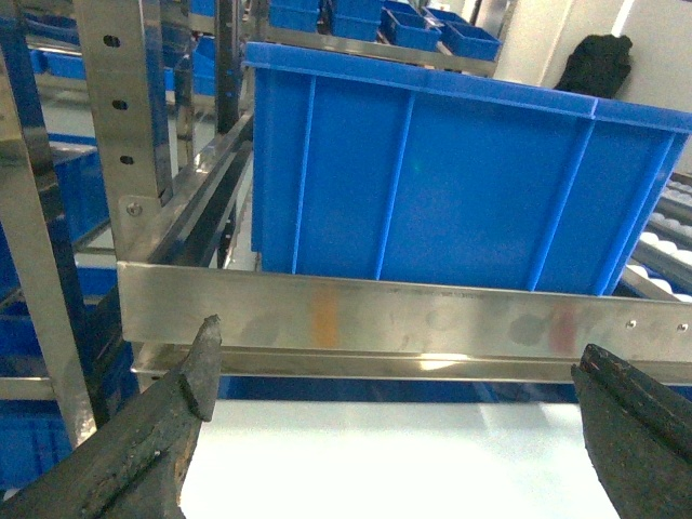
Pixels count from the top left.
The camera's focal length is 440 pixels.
**Question:** In three-dimensional space, how far apart are the spot at 622,382 and the spot at 176,322? [cm]
**Answer:** 31.7 centimetres

**Question:** Tell me the distance between the camera and the spot at 291,494. [cm]
**Answer:** 37.2 centimetres

**Question:** Can you see whether the spot at 176,322 or the spot at 622,382 is farther from the camera?
**Answer:** the spot at 176,322

**Question:** distance camera the spot at 665,420
[cm]
**Answer:** 7.7 centimetres

